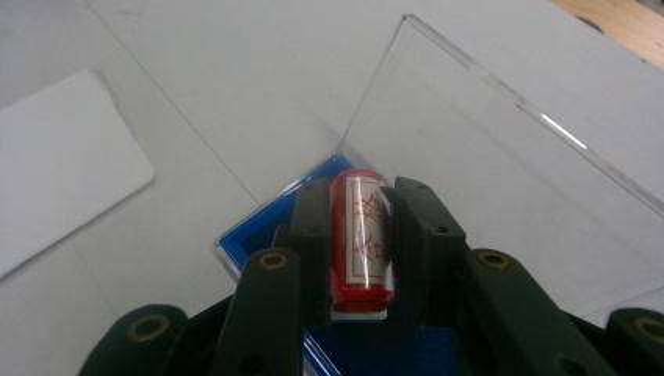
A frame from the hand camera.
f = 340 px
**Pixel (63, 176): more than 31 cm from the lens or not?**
No

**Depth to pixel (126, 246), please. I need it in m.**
About 0.186 m

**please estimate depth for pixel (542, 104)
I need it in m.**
About 0.243 m

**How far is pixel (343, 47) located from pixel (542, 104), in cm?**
About 15.0 cm

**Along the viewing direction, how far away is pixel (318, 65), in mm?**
About 248 mm

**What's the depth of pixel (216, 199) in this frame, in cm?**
About 20.0 cm

